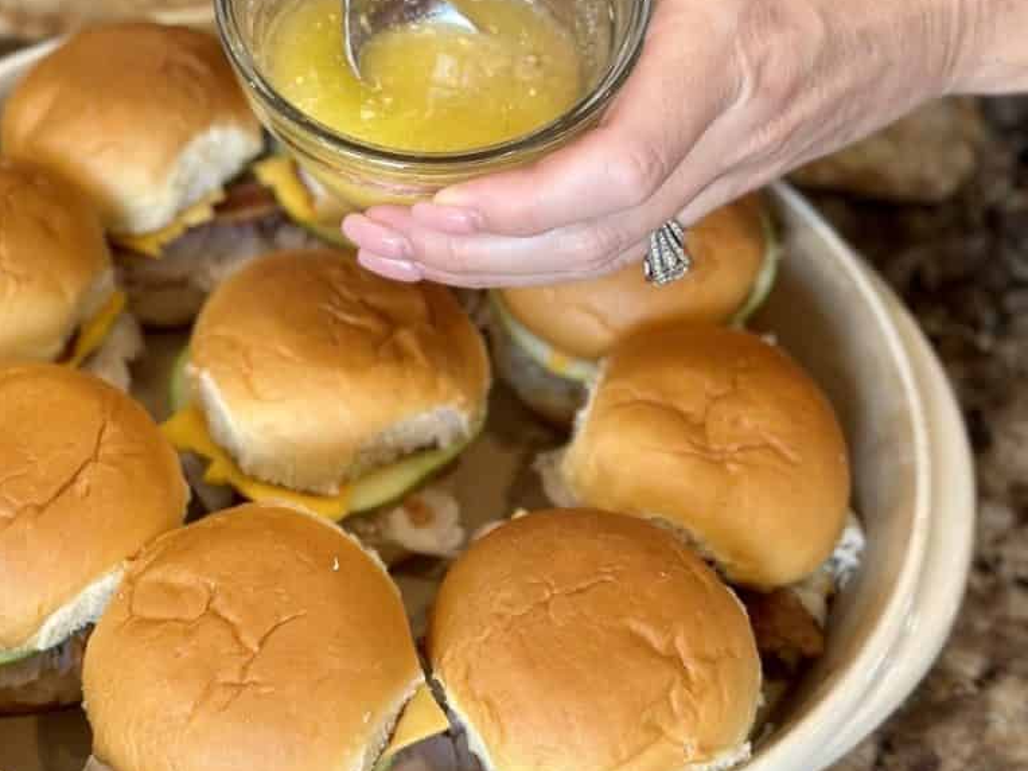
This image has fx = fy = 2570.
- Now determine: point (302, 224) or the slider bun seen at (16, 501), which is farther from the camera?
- Point (302, 224) lies farther out.
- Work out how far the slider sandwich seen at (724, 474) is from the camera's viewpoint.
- Looks like 0.596 metres.
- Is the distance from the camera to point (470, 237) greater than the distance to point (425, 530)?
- No
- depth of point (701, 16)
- 0.547 metres from the camera.
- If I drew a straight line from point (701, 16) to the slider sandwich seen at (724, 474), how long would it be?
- Roughly 0.116 metres.
